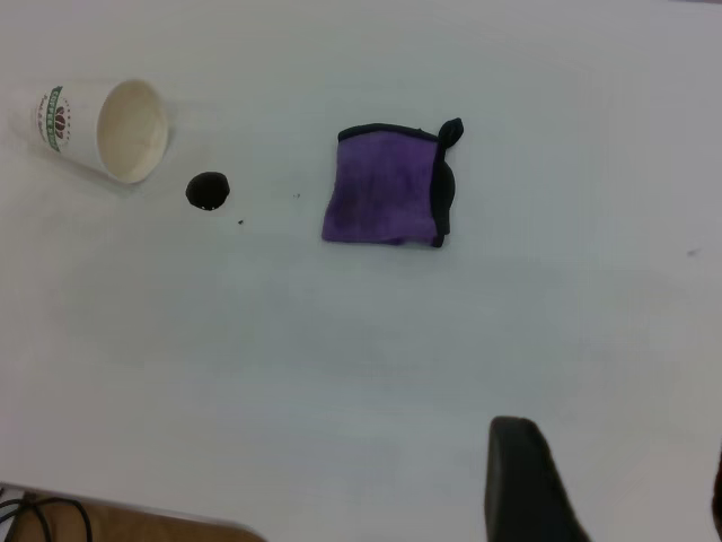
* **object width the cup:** 0.070m
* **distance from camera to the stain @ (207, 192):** 0.609m
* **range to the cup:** 0.600m
